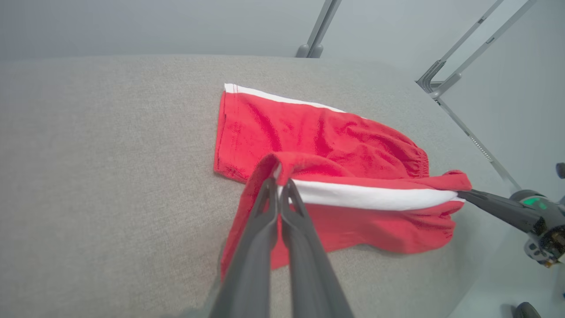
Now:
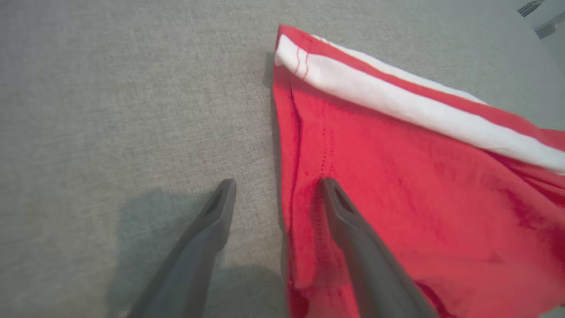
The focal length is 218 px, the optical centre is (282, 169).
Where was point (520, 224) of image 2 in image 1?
[368, 164]
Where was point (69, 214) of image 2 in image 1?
[162, 135]
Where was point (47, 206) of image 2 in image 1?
[156, 133]
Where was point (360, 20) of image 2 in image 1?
[281, 85]
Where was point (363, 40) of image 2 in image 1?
[281, 92]
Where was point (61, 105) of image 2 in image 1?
[159, 108]
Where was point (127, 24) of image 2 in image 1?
[180, 88]
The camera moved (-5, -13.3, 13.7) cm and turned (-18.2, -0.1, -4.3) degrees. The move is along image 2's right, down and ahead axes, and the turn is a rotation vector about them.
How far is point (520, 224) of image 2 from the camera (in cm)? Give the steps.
Match in image 1: (368, 164)
Lens distortion: too large to triangulate
Depth ~ 14.9 cm
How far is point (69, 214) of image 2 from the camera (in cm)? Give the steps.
Match in image 1: (162, 135)
Lens distortion: too large to triangulate
Depth ~ 7.2 cm
